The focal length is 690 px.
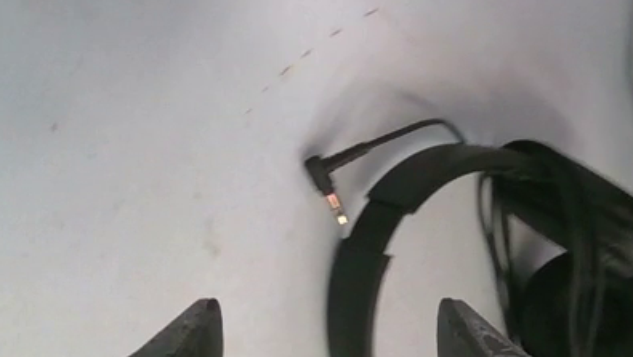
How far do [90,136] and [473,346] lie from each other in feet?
0.412

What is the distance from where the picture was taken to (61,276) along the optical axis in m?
0.191

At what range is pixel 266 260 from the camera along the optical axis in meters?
0.238

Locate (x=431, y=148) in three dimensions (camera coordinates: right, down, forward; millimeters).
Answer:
(47, -12, 280)

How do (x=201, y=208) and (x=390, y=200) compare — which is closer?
(x=201, y=208)

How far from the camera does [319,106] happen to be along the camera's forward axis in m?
0.247

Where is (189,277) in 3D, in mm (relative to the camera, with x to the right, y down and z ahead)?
(-40, 32, 218)

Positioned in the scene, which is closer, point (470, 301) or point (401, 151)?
point (401, 151)

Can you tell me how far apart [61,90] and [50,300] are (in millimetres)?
57

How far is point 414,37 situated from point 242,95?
8.6cm

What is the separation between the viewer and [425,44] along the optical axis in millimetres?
281

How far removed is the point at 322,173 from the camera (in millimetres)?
246

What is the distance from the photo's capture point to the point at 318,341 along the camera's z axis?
0.258 metres

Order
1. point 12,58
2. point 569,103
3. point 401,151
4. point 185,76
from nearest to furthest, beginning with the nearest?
point 12,58, point 185,76, point 401,151, point 569,103

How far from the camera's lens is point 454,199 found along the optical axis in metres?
0.304

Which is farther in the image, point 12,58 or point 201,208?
point 201,208

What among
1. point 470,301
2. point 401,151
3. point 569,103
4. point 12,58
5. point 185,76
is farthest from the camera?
point 569,103

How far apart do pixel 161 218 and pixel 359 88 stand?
0.092m

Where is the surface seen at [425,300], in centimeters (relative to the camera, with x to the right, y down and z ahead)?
(4.8, 5.4, 29.9)

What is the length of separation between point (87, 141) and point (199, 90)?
3.9cm

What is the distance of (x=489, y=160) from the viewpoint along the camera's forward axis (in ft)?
0.889

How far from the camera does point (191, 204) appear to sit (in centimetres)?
21.6

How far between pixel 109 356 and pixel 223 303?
1.62 inches
